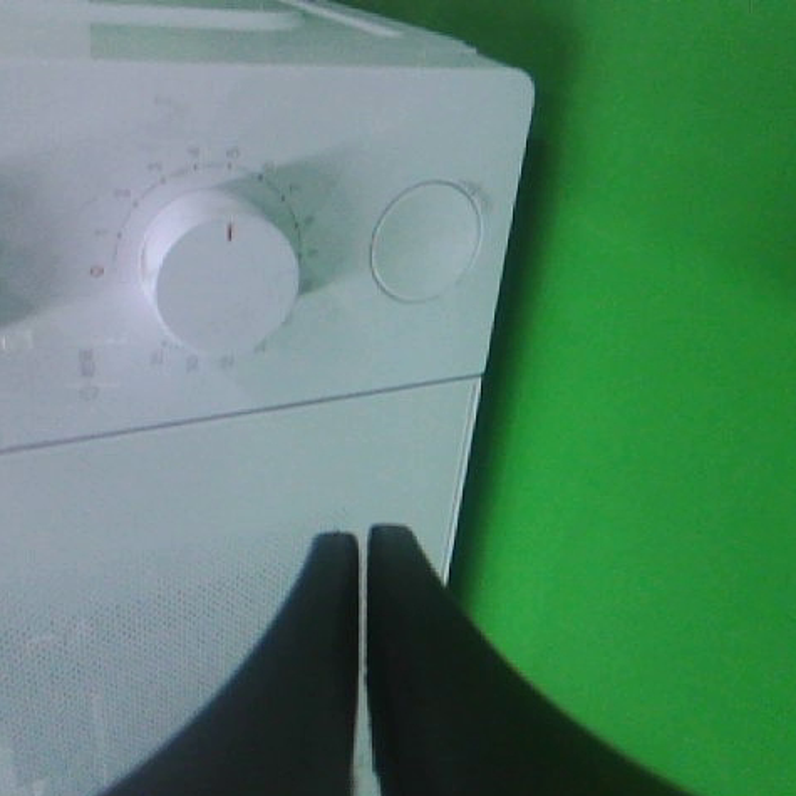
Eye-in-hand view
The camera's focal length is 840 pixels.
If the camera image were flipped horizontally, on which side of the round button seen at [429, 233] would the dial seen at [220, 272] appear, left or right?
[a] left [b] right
b
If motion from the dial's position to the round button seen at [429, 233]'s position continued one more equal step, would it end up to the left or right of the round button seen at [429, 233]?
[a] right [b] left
a
